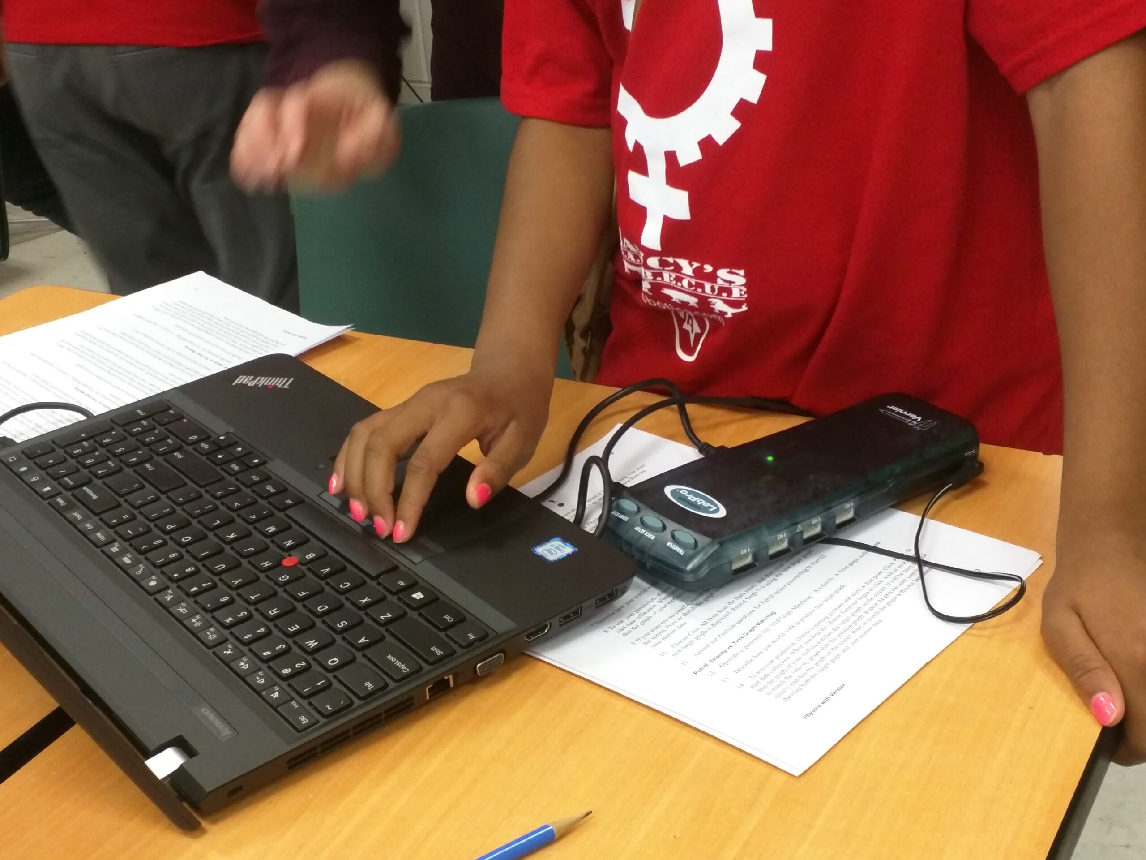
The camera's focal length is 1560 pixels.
(1) Say whether the green chair back is located less than 0.9 metres from the camera that shot this.
1. Yes
2. No
Solution: 2. No
(2) Not the pixel distance, the real one: how far is the white paper sheet located at (780, 627) from the green chair back located at (412, 230)?
1. 0.32 metres
2. 0.63 metres
Solution: 2. 0.63 metres
(3) Find the depth of the white paper sheet located at (780, 627).
1. 0.78 metres
2. 0.48 metres
Solution: 1. 0.78 metres
(4) How far back from the lens is the spot at pixel (763, 461)?
1. 0.86 metres
2. 0.50 metres
3. 1.48 metres
Solution: 1. 0.86 metres
(5) Tell me the distance from the viewpoint to the spot at pixel (374, 521).
1. 0.23 metres
2. 0.43 metres
3. 0.81 metres
Solution: 3. 0.81 metres
